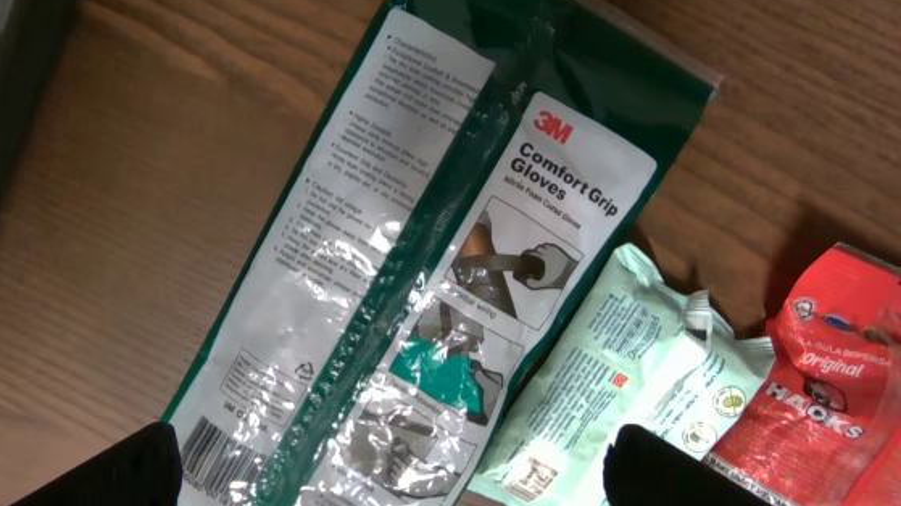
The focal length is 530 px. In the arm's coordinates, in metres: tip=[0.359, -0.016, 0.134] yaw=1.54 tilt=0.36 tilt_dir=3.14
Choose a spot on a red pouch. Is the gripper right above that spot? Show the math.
Red pouch: at (809, 435)
Where the gripper would land: (390, 318)
Error right in the image ≈ 0.168 m
Error up in the image ≈ -0.041 m
Image right, in the arm's axes = (cos(yaw), sin(yaw)) = (cos(1.54), sin(1.54)) = (0.031, 1.000)
Image up, in the arm's axes = (-sin(yaw), cos(yaw)) = (-1.000, 0.031)
Move = error right × image right + error up × image up = 0.168 × (0.031, 1.000) + (-0.041) × (-1.000, 0.031) = (0.046, 0.167) m
Goal = tip + move = (0.359, -0.016) + (0.046, 0.167) = (0.405, 0.151) m
Distance to move = √(0.046² + 0.167²) = 0.173 m
Lined up (within 0.02 m)? 0.173 ≥ 0.02, so no
